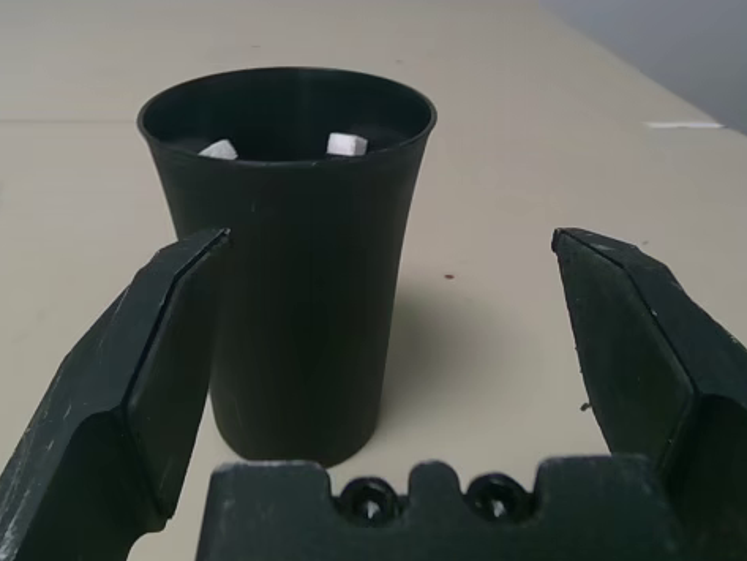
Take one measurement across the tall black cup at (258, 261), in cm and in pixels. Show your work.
Actual span ≈ 13.5 cm
Endpoints: (224, 439), (297, 68)
Apparent span = √((297 - 224)² + (439 - 68)²) = 378 px
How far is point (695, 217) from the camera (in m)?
0.391
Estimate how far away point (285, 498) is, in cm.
6.1
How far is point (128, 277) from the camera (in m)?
0.320
